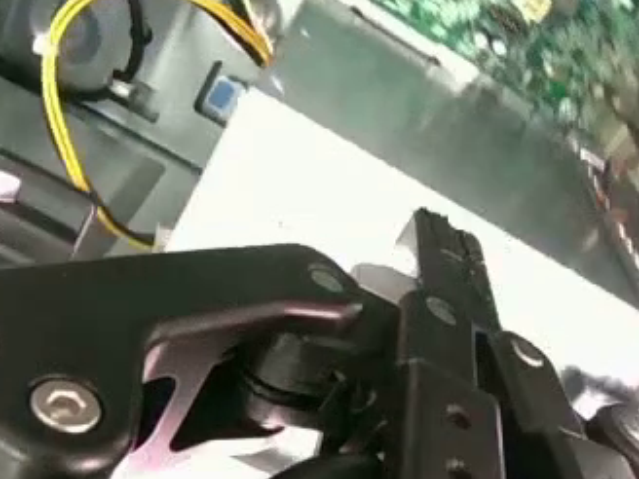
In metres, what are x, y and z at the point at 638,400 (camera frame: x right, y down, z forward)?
(0.093, 0.047, 0.215)

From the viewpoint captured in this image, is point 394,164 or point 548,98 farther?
point 548,98

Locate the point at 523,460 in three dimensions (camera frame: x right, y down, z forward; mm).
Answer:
(27, 30, 99)

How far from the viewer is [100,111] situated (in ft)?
1.189

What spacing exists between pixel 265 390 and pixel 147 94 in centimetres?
26.9

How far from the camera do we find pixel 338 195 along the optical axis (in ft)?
0.674

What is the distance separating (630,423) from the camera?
0.116 m

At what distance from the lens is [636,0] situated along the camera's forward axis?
12.10 inches

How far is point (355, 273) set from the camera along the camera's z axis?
13.5cm

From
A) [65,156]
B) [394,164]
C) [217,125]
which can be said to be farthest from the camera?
[217,125]

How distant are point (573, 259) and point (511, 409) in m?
0.124

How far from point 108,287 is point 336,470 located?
1.37 inches

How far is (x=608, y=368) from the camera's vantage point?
22.1 cm

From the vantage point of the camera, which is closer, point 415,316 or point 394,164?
point 415,316

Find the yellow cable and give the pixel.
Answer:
[49,84]

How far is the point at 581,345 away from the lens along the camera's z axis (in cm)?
21.9

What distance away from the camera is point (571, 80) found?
0.325m

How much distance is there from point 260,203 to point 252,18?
0.132m
